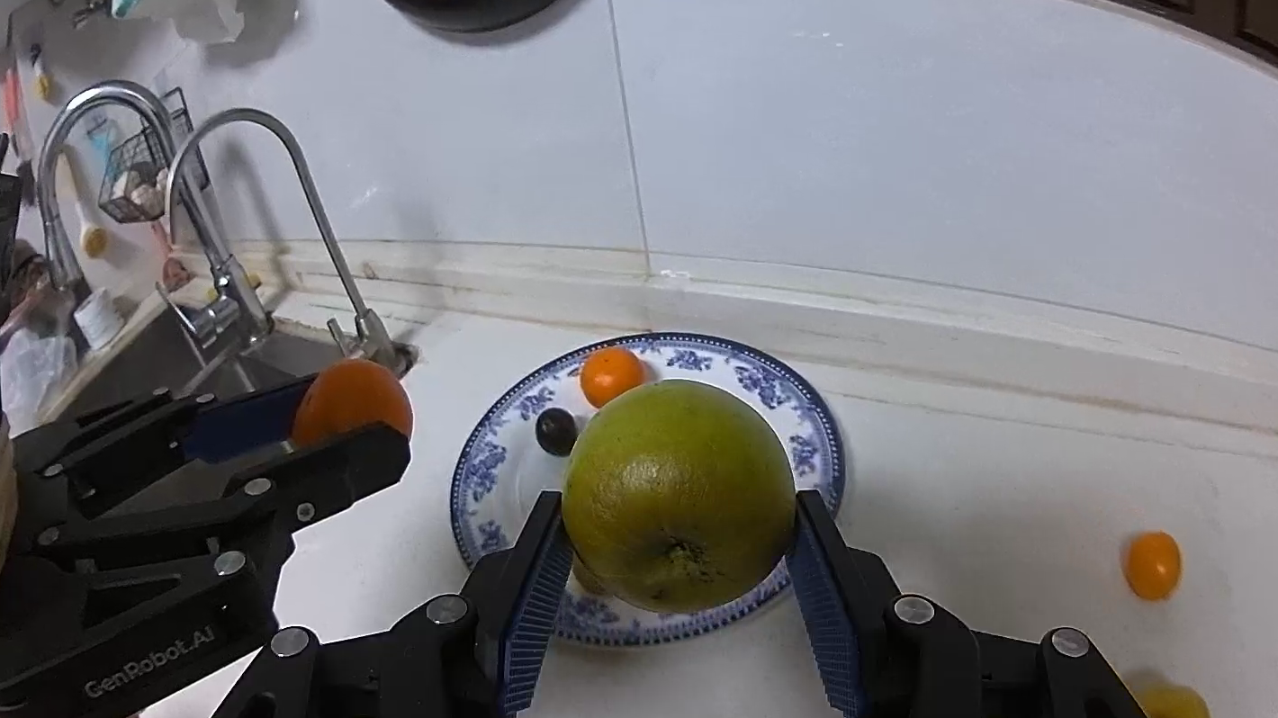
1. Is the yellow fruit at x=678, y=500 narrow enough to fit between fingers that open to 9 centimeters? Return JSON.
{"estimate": true}
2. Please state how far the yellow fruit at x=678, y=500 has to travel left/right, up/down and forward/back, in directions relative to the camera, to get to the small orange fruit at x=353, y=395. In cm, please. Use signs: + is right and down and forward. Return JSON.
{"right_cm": -9.9, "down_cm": -1.3, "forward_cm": 5.1}
